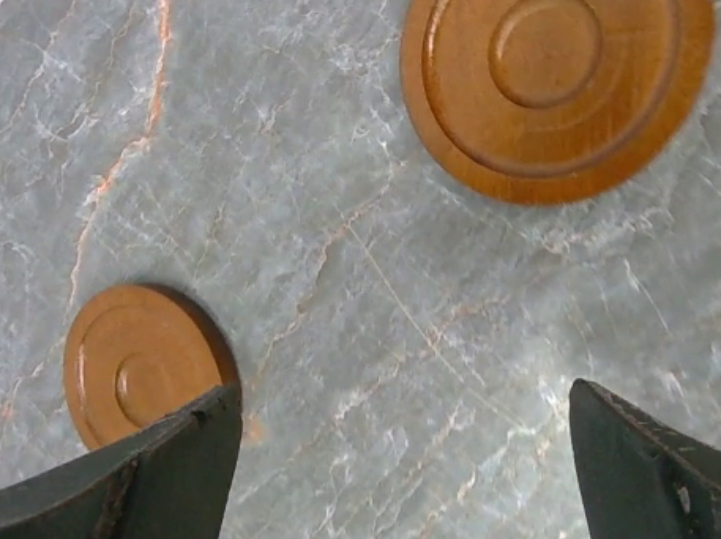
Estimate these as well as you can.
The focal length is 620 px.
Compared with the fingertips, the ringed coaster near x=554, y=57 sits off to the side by 0.053 metres right.
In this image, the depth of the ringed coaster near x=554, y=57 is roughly 0.218 metres.
